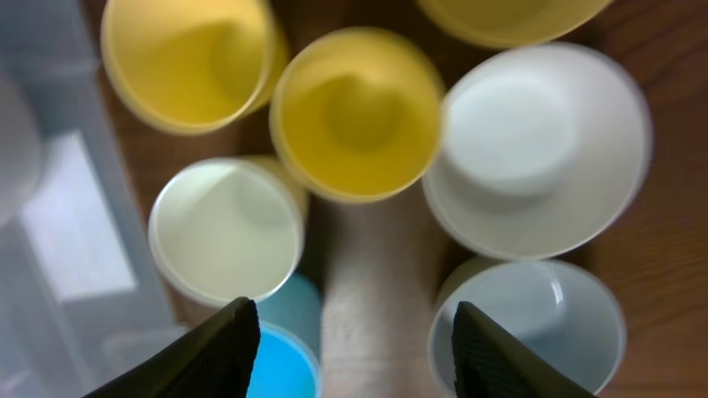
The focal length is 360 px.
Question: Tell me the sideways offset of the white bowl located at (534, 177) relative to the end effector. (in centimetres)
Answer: right 12.4 cm

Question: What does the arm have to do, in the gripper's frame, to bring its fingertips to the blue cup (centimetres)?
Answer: left 4.4 cm, down 13.2 cm, forward 9.8 cm

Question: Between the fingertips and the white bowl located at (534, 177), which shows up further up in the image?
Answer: the white bowl located at (534, 177)

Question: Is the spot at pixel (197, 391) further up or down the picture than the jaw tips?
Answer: down

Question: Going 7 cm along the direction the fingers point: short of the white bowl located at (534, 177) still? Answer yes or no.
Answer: yes

